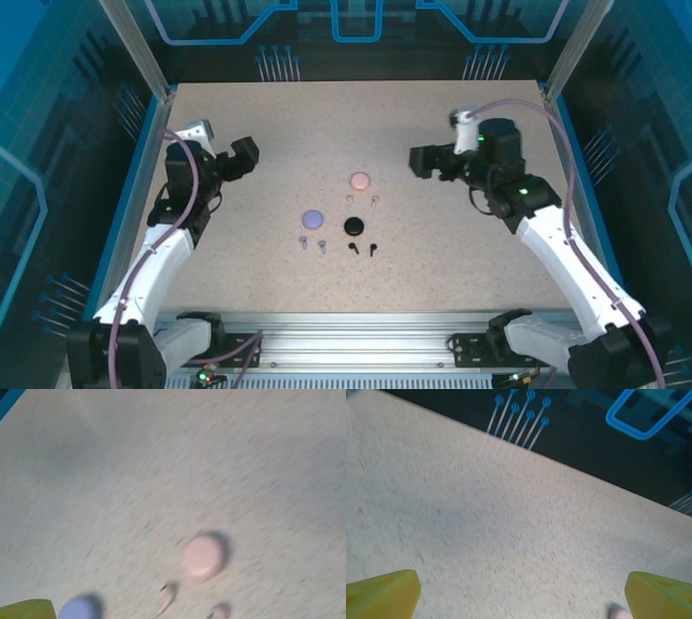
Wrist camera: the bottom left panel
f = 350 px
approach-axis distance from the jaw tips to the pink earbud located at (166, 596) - 21.6 cm
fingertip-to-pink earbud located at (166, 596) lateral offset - left: 5.6 cm
